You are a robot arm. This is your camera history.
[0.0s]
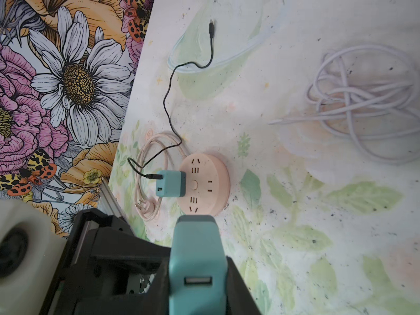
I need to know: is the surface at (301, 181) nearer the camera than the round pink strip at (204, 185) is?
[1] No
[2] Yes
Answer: [2]
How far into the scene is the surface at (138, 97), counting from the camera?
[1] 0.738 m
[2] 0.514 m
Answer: [2]
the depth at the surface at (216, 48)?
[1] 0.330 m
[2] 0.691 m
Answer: [1]
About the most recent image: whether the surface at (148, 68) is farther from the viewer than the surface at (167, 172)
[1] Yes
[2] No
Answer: [1]
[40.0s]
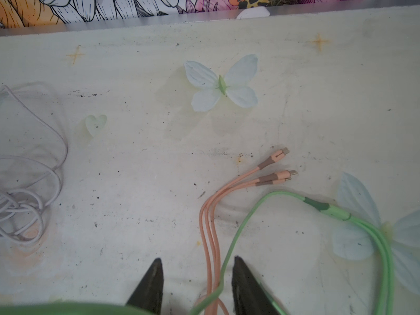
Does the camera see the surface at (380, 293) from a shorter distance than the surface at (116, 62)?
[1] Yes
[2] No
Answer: [1]
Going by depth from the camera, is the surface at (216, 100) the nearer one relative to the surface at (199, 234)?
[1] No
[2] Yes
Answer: [1]
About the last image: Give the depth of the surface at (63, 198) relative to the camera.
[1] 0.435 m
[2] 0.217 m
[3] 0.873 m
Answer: [2]
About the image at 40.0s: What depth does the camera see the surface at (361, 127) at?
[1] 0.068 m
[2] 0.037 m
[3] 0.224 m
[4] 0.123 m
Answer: [3]
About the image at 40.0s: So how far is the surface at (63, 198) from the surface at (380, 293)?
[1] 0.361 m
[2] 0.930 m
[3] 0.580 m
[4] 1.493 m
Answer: [1]
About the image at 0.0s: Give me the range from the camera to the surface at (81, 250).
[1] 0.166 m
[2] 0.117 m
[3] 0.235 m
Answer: [2]
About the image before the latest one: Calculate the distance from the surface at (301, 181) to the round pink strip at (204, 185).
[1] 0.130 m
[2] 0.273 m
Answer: [1]
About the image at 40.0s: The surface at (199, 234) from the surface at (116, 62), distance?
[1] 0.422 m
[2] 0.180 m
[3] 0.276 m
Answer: [3]
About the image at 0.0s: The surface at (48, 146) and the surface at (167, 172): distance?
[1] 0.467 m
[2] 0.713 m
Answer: [1]
